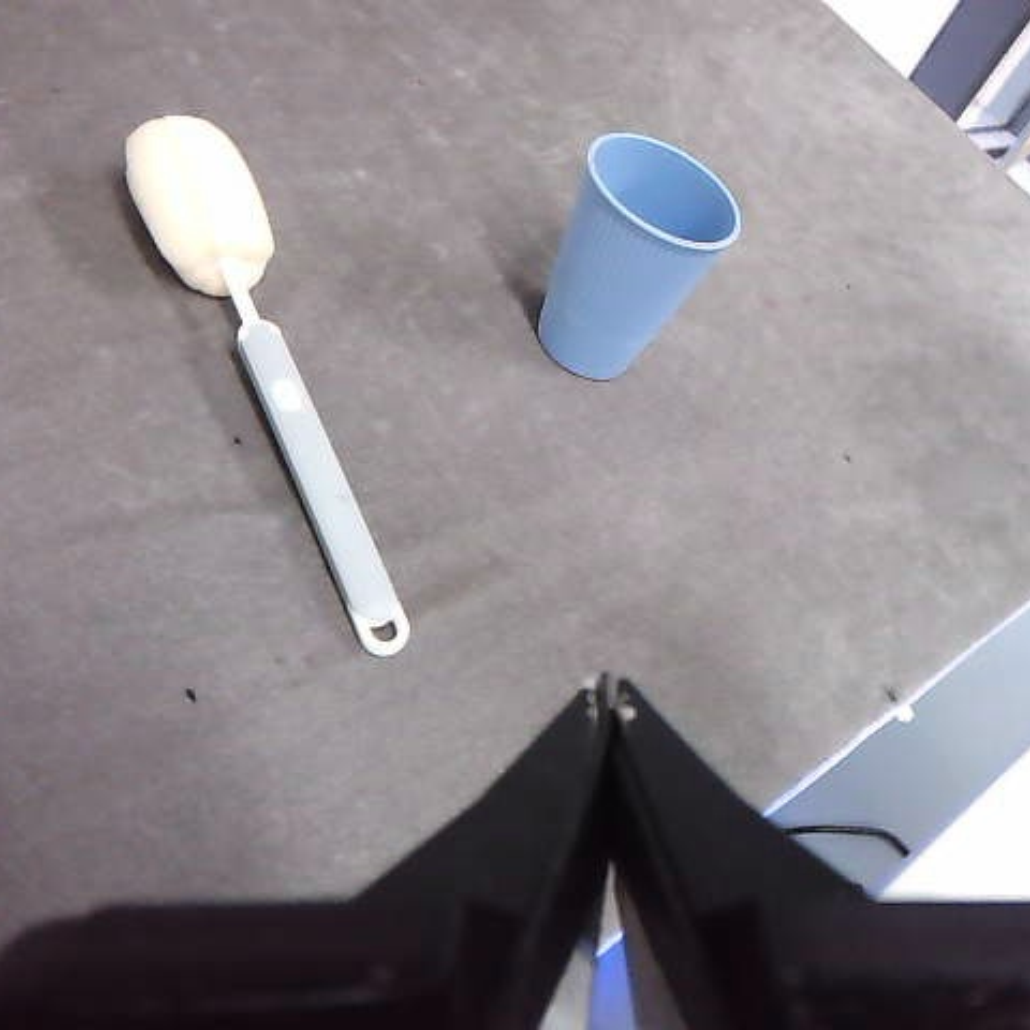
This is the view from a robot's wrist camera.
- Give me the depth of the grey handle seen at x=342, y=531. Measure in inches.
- The depth is 15.5 inches.
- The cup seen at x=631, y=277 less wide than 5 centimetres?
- no
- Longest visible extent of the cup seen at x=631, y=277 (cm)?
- I'd guess 12.1 centimetres.
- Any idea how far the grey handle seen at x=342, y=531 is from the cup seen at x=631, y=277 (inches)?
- That's roughly 7.2 inches.
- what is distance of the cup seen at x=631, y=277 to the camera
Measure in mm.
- Roughly 463 millimetres.
